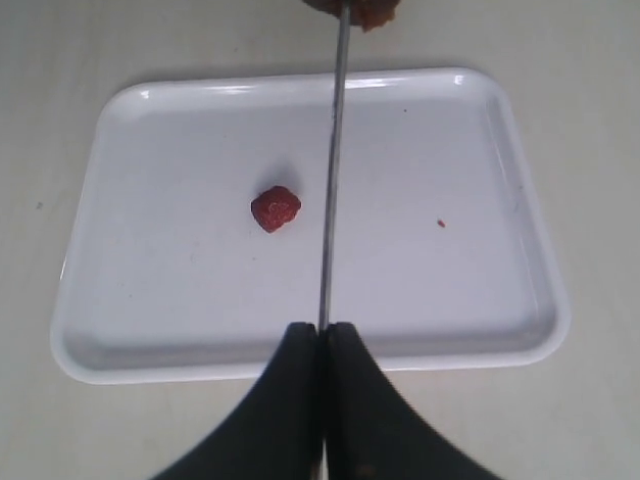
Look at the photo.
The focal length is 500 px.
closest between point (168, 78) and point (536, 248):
point (536, 248)
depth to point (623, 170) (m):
0.309
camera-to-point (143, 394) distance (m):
0.253
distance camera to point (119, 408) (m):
0.251
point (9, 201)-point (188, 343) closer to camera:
point (188, 343)
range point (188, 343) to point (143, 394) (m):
0.031
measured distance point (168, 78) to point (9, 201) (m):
0.131
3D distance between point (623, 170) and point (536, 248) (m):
0.088
